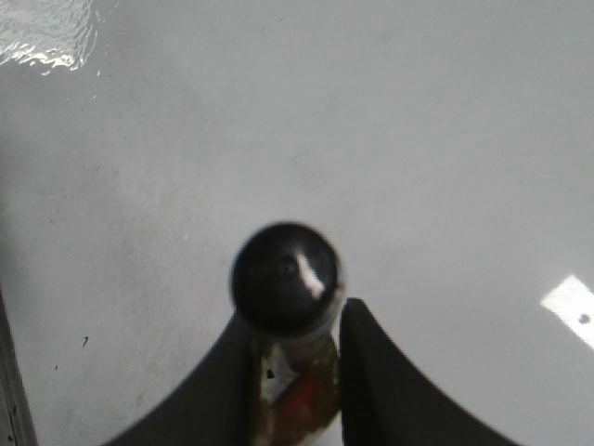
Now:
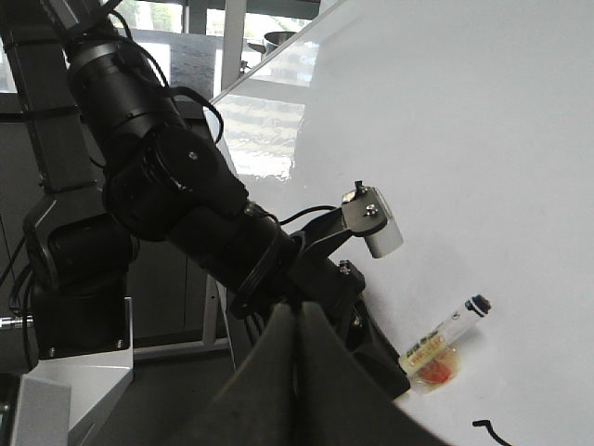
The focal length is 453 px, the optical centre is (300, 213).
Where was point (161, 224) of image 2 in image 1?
moved
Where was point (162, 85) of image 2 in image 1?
moved
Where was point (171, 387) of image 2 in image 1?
out of view
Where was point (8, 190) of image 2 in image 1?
out of view
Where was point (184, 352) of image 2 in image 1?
out of view
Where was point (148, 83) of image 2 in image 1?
moved
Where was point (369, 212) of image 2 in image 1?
moved
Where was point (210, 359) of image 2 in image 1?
out of view
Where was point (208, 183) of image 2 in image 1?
moved
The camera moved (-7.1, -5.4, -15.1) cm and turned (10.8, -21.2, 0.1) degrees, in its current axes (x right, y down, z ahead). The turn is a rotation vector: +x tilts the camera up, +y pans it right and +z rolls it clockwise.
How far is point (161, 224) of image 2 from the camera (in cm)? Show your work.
In image 1: it moved, so can't triangulate
Depth by eye ≈ 29.0 cm
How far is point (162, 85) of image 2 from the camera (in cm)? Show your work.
In image 1: it moved, so can't triangulate
Depth by eye ≈ 30.6 cm
